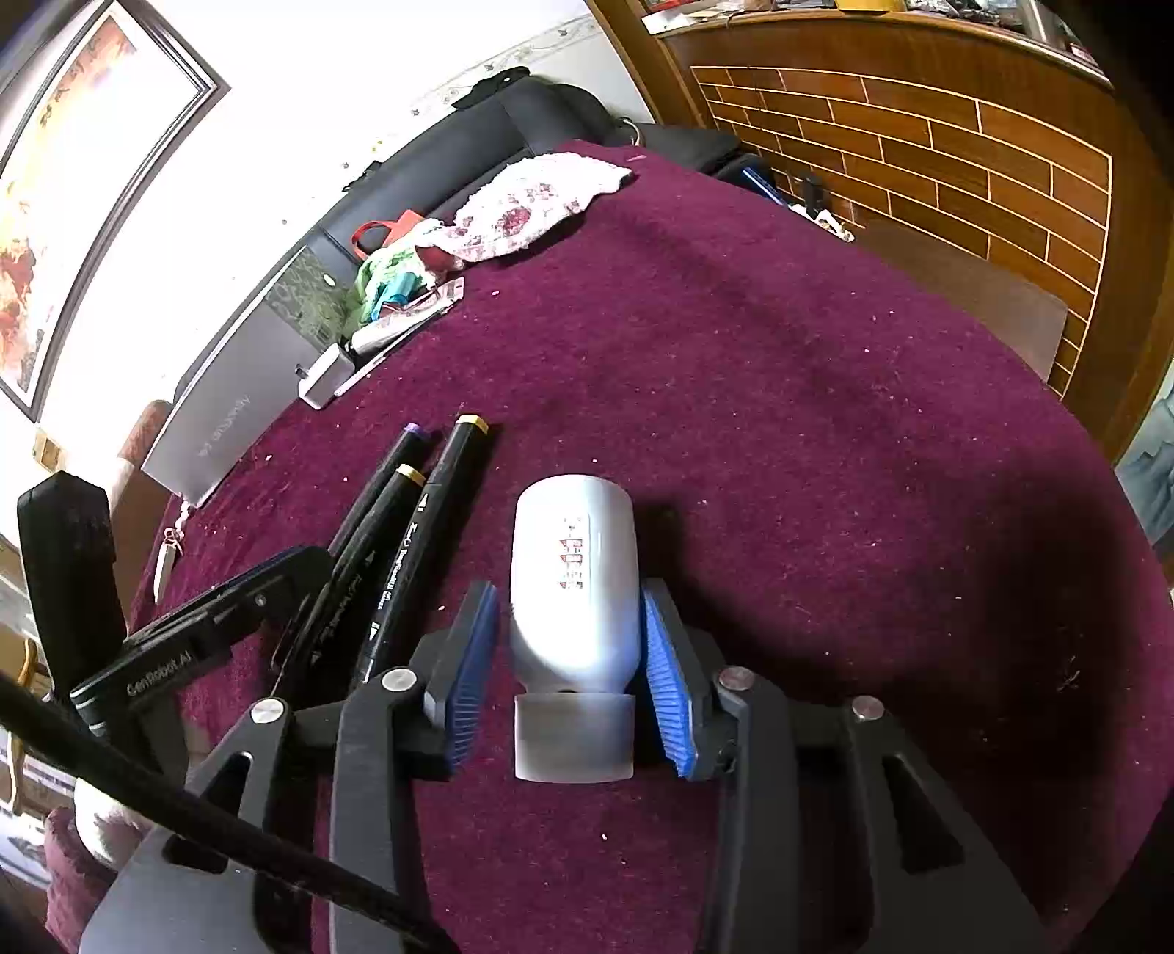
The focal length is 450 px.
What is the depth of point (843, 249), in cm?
14.7
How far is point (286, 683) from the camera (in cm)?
15.3
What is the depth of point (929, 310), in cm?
11.2
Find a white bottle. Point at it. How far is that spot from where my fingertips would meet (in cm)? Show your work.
Where the fingertips would meet: pixel (567, 607), depth: about 12.9 cm
White bottle: pixel (572, 574), depth: about 10.3 cm
Forward = object depth - fingertip depth = 10.3 - 12.9 = -2.6 cm
Right of the fingertips: about 0.1 cm
Down from the fingertips: about -1.5 cm
Total distance = sqrt(forward^2 + right^2 + down^2) = sqrt((-2.6)^2 + 0.1^2 + (-1.5)^2) = 3.0 cm
